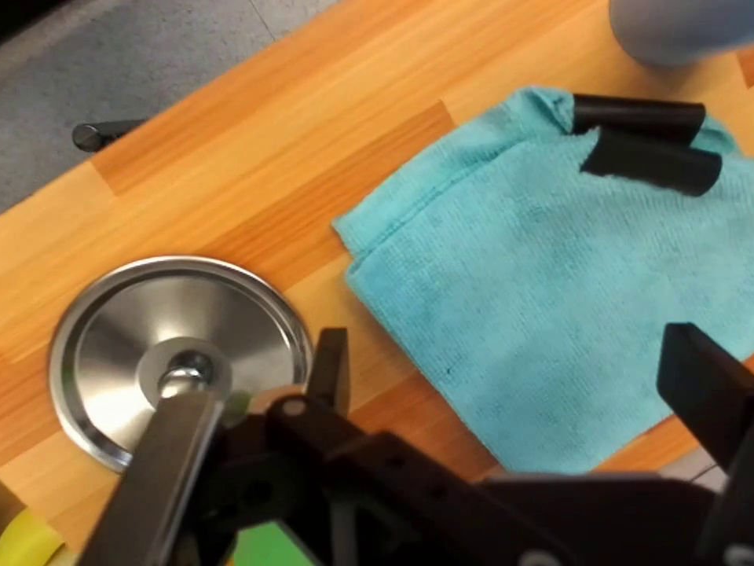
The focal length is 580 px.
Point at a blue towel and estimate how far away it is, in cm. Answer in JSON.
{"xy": [530, 266], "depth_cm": 24.2}
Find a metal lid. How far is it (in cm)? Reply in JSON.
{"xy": [177, 327], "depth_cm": 22.7}
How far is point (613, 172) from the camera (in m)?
0.23
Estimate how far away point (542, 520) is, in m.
0.08
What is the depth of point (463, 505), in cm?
8.0
